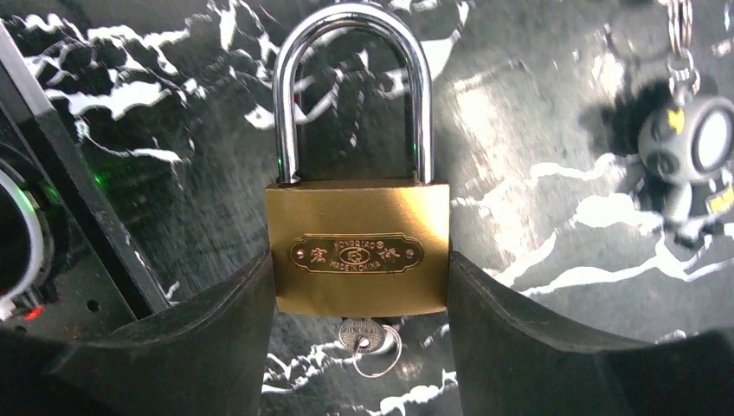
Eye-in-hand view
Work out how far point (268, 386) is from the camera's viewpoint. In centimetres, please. Approximately 17.6 centimetres.
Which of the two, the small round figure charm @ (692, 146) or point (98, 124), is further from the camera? It would be point (98, 124).
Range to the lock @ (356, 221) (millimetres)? Somewhere near 131 millimetres.
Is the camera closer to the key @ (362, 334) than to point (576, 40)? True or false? false
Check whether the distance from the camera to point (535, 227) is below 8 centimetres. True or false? false
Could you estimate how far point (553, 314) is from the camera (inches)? Maybe 3.3 inches.
